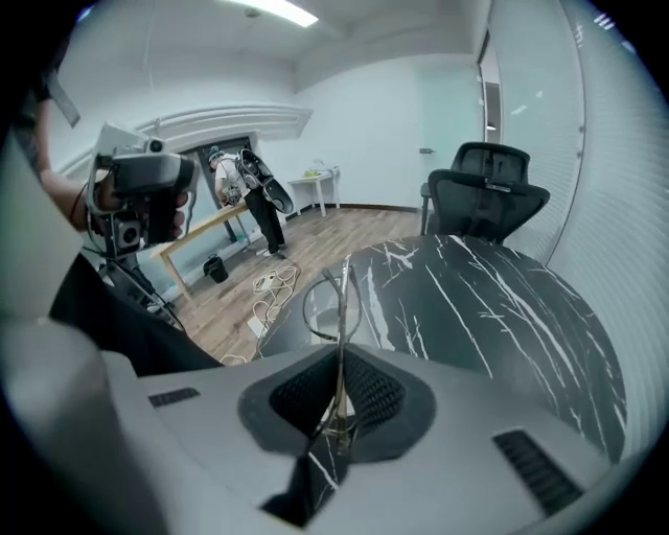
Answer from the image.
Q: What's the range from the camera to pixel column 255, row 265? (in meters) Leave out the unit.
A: 1.8
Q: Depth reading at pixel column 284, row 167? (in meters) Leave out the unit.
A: 2.7
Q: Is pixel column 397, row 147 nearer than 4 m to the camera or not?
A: yes
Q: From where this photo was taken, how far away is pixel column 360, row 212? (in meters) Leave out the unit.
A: 2.8
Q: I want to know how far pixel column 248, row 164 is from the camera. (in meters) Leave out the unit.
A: 1.4
